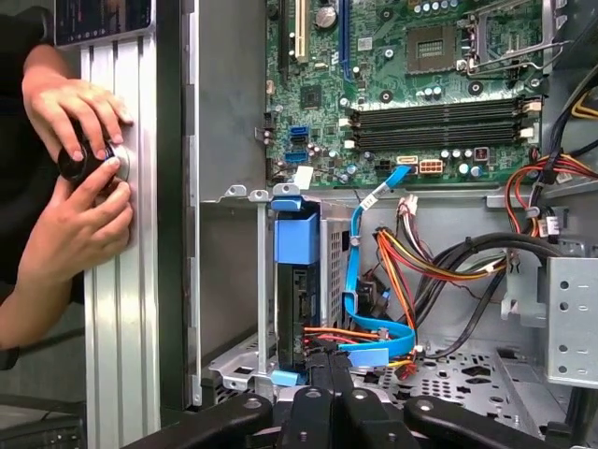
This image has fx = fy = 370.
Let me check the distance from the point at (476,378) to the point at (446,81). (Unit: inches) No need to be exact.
Best guess: 10 inches.
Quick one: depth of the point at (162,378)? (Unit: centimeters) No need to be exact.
About 24 centimeters.
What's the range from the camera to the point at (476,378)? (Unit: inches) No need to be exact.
I'd estimate 11 inches.
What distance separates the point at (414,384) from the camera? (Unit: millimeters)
I'd say 271 millimeters.
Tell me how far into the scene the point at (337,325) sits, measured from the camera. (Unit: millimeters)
271 millimeters or so.
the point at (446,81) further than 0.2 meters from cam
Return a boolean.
True
